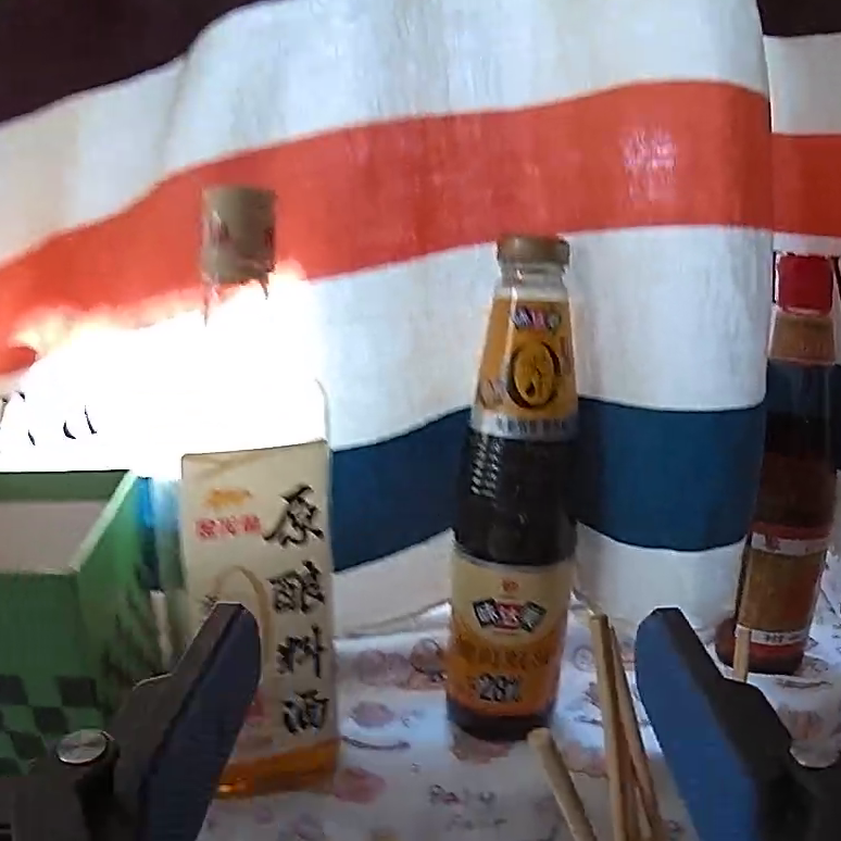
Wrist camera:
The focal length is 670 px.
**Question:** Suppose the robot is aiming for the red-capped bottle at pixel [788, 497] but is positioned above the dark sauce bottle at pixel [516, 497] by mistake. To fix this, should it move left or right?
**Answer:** right

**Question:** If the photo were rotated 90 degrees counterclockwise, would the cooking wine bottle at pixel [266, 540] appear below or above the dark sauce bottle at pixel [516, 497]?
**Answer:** below

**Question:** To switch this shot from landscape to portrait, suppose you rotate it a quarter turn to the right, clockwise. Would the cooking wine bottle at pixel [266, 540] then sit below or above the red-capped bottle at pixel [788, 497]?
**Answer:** above

